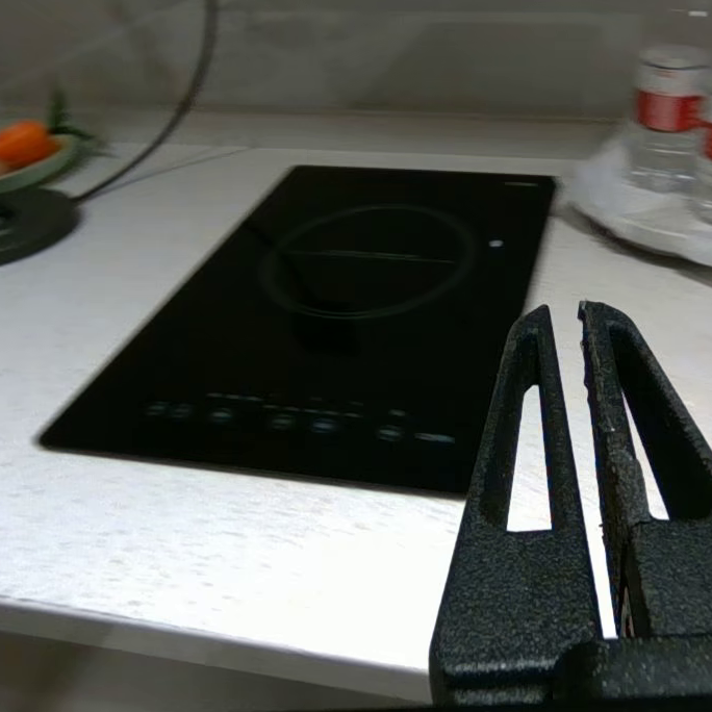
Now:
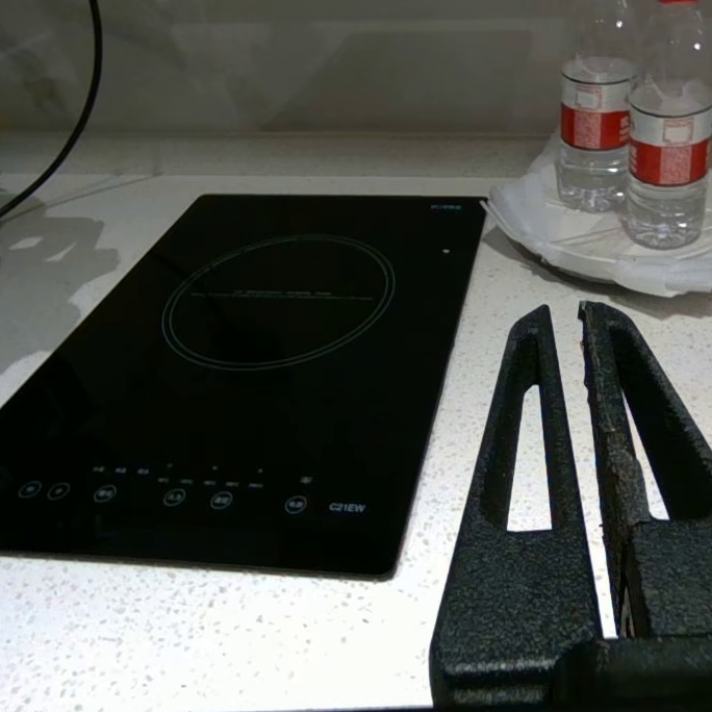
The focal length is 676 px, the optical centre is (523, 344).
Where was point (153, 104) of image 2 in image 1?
[252, 81]
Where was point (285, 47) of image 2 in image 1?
[378, 31]
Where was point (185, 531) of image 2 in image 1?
[292, 449]
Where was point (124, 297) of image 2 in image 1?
[228, 252]
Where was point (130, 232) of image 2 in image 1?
[228, 198]
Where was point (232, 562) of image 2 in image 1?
[334, 477]
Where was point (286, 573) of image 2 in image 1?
[381, 489]
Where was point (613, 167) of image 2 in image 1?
[682, 149]
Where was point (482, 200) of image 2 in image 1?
[554, 178]
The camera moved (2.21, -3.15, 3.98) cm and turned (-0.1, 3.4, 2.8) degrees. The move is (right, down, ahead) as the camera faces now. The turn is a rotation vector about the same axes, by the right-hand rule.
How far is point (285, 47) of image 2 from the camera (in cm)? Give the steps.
In image 1: (378, 31)
Lens distortion: small
With the camera's turn undone = (378, 31) rotated by (0.1, -3.4, -2.8) degrees = (320, 33)
Parallax in x = 320 - 285 = 35 px
Pixels from centre = 320 - 523 = -203 px
Depth = (focal length * move right - pixels from centre * move ahead) / parallax = (676 * 2.21 - (-203) * 3.98) / 35 = (1493.96 - (-807.94)) / 35 = 2301.9 / 35 = 65.8 cm
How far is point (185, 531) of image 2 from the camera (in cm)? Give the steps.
In image 1: (292, 449)
Lens distortion: small
With the camera's turn undone = (292, 449) rotated by (0.1, -3.4, -2.8) degrees = (252, 463)
Parallax in y = 463 - 531 = -68 px
Pixels from centre = 463 - 344 = 119 px
Depth = (focal length * move down - pixels from centre * move ahead) / parallax = (676 * (-3.15) - 119 * 3.98) / (-68) = (-2129.4 - 473.62) / (-68) = -2603.02 / (-68) = 38.3 cm
